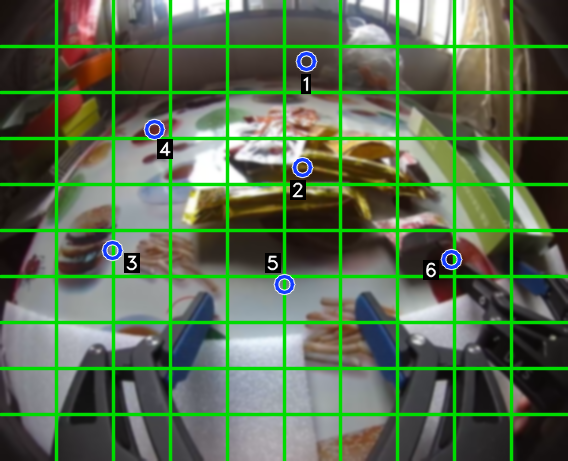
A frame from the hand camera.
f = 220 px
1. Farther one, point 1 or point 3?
point 1
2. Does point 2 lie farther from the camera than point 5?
yes
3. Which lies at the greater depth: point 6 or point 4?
point 4
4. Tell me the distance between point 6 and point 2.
about 14.3cm
